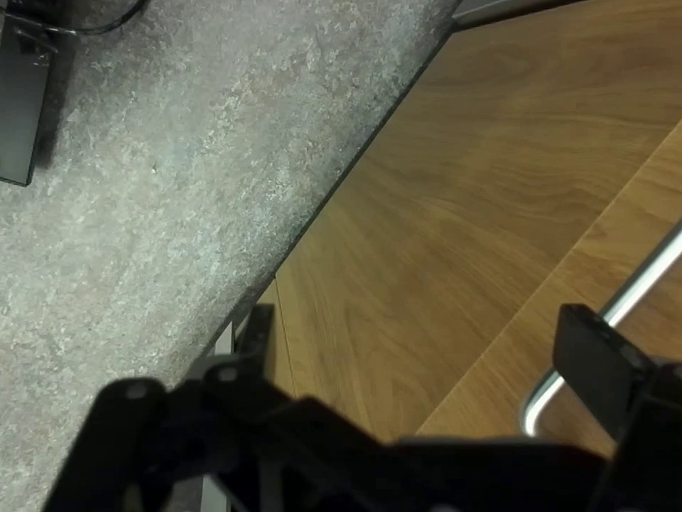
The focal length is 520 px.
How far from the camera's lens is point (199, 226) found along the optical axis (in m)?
0.901

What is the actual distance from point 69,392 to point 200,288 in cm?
31.6

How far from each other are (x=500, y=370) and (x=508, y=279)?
119 millimetres

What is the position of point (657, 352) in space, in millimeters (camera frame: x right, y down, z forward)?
(108, 33, 185)

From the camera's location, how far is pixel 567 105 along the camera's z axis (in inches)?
16.27

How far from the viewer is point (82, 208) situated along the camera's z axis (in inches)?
33.63

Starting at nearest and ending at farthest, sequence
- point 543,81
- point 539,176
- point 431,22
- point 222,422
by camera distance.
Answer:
point 222,422
point 539,176
point 543,81
point 431,22

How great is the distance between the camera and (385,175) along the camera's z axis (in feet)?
2.202

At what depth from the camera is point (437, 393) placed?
0.335 meters

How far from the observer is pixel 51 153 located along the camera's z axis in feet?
2.692

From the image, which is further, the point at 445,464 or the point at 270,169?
the point at 270,169

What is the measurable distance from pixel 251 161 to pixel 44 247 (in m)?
0.383

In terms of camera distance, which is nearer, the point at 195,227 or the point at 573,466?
the point at 573,466

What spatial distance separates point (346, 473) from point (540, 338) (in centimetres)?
17.4

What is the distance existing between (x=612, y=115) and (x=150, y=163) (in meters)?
0.706

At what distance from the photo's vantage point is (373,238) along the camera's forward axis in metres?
0.579

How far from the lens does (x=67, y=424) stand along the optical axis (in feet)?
3.138

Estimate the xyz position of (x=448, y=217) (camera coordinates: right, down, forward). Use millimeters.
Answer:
(94, -34, 465)

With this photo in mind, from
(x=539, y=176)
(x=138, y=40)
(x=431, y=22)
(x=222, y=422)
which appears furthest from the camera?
(x=431, y=22)

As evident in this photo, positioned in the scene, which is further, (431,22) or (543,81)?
(431,22)

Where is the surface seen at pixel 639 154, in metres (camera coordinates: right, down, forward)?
(0.173, -0.059, 0.315)

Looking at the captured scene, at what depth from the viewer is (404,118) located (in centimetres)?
73.8

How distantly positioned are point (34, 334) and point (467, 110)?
2.669ft
